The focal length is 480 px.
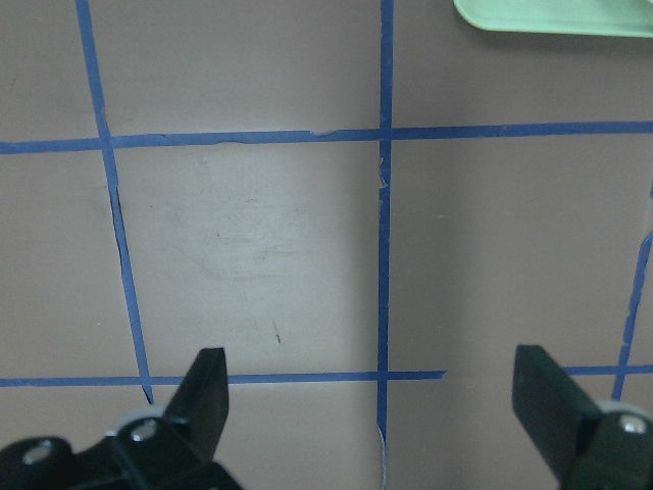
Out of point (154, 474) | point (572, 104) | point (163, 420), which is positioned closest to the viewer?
point (154, 474)

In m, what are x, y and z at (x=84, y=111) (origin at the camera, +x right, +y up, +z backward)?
(-0.210, 0.110, -0.399)

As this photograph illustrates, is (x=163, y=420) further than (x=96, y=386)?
No

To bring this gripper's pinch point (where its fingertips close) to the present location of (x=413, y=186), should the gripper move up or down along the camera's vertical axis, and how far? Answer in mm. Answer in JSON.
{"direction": "up", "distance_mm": 89}

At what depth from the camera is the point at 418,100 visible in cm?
39.6

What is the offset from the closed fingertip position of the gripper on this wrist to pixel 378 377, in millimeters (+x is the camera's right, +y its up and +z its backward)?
(32, -96, -320)

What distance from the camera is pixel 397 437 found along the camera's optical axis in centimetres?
50.2

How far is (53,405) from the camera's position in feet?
1.614

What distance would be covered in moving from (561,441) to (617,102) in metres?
0.376

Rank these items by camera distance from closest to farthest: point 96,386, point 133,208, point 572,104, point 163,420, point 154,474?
point 154,474
point 163,420
point 572,104
point 133,208
point 96,386

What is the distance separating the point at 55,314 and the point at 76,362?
5.4cm

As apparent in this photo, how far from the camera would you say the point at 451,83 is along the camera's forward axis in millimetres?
392

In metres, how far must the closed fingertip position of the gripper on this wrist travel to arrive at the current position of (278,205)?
0.281

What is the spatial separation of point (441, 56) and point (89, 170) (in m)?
0.314

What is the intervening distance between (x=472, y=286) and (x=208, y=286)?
0.248m

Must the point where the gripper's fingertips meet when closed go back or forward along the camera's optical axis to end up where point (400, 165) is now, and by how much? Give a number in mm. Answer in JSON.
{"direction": "forward", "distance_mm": 254}

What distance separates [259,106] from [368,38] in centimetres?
10.4

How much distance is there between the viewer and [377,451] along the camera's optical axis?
0.508 m

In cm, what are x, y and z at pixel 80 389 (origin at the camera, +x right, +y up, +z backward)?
(-26.0, -14.9, -48.6)

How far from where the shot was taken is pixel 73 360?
0.475 m

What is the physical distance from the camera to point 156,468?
0.282 feet

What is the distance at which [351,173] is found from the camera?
41.5 centimetres

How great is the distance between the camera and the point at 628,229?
16.98 inches

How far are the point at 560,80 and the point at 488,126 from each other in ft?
0.220

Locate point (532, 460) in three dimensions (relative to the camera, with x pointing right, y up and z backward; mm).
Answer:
(212, -234, -512)

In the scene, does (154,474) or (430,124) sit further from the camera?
(430,124)

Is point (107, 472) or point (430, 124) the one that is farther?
point (430, 124)
